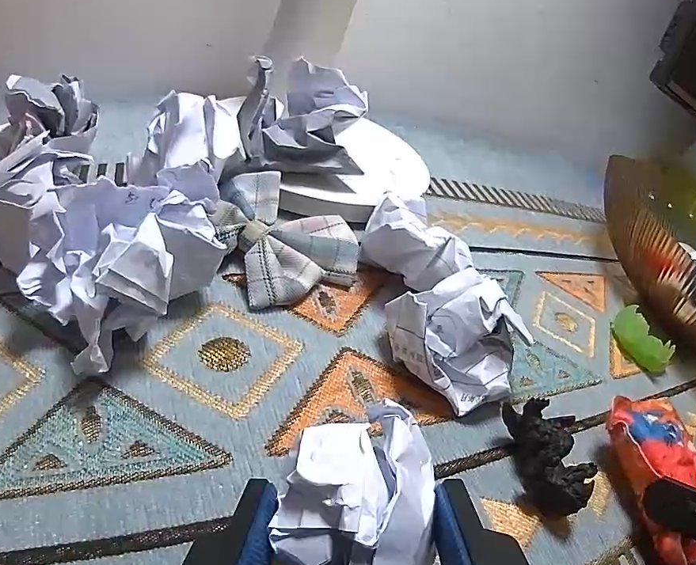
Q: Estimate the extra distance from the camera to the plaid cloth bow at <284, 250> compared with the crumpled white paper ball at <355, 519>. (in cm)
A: 11.8
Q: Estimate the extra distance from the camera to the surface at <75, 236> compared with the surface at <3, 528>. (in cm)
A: 5.3
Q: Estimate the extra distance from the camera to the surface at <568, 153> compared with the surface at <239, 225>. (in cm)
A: 33.0
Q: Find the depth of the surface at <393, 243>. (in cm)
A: 21.8
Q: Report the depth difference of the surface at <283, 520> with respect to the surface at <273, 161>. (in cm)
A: -14.6
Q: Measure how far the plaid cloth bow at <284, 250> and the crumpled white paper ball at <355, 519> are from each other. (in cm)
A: 13.7
